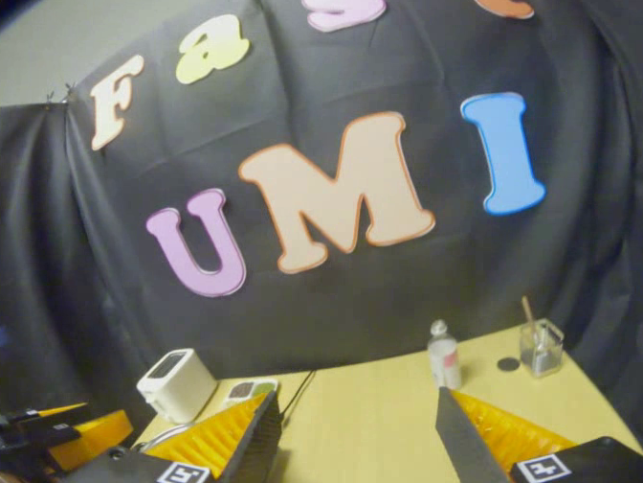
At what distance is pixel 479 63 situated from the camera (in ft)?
1.69

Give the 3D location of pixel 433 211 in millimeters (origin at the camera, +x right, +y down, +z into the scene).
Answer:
(244, -79, 637)

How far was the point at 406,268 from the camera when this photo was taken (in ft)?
2.23

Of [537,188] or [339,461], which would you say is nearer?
[339,461]

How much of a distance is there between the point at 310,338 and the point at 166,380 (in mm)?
420

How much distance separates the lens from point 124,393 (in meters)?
0.77

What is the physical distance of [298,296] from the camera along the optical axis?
743 mm

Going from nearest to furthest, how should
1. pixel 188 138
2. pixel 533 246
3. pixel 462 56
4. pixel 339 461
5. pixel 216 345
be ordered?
pixel 339 461
pixel 462 56
pixel 533 246
pixel 188 138
pixel 216 345

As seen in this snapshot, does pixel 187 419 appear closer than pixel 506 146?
No

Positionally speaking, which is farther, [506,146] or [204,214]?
[204,214]

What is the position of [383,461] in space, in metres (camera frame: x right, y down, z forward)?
(0.098, 0.436, 0.401)

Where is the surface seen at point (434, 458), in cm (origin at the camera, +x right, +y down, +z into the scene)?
(18.3, 41.4, 36.9)

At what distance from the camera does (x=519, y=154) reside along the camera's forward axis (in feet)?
1.80

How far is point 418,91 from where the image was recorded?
0.58m

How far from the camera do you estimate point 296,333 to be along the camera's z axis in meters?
0.77

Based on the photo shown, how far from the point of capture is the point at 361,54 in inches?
22.91

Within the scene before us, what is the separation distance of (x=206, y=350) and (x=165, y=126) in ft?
2.43

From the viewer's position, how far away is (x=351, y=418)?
1.803ft

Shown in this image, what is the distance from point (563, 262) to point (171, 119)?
42.96 inches

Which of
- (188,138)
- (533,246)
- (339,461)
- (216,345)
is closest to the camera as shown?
(339,461)

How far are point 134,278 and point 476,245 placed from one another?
961 millimetres

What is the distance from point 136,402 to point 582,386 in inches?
50.58

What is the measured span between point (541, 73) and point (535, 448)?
2.607 feet
